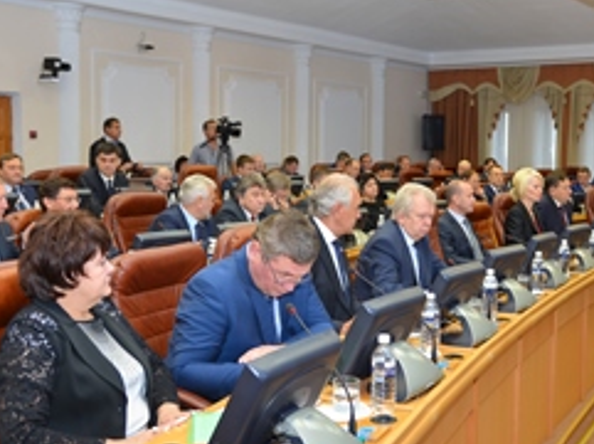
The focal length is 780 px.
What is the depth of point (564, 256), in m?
4.567
